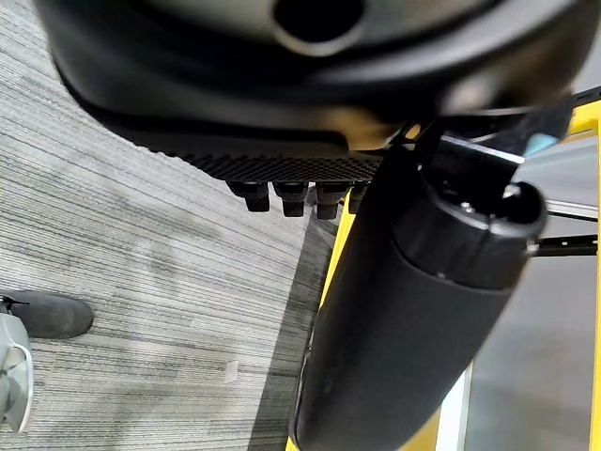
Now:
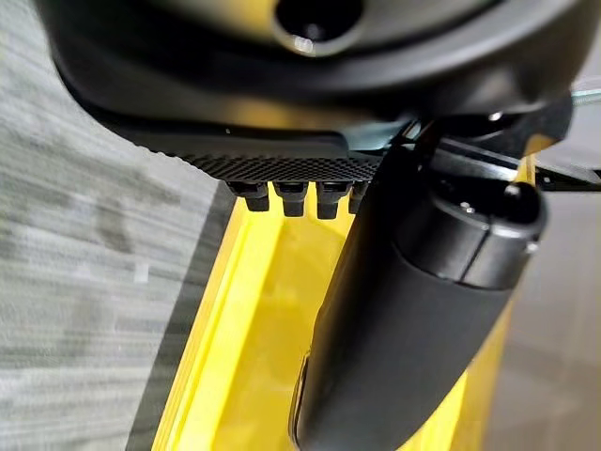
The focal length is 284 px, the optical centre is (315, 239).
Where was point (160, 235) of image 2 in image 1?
[247, 331]
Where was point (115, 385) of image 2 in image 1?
out of view
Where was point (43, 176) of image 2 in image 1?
[153, 291]
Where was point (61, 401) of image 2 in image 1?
out of view
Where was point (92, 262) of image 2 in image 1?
[190, 368]
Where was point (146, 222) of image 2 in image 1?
[235, 320]
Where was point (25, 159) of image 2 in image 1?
[140, 278]
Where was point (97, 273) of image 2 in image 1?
[194, 379]
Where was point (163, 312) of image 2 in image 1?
[251, 412]
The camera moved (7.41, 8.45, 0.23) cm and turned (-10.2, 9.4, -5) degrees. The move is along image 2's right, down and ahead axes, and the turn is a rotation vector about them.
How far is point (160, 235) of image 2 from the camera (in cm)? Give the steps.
Same point in image 1: (247, 331)
Lens distortion: small
With the camera's turn undone = (247, 331) rotated by (10.2, -9.4, 5) degrees = (193, 273)
Shift in y = 273 - 235 = 38 px
Pixels from centre = 273 - 239 = 34 px
Depth = (focal length × move down - pixels from centre × move ahead) / shift = (284 × 8.45 - 34 × 0.23) / 38 = (2399.8 - 7.82) / 38 = 2391.98 / 38 = 62.9 cm
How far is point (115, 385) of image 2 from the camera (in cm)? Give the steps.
Same point in image 1: out of view, so can't triangulate
Estimated depth ≈ 61.6 cm
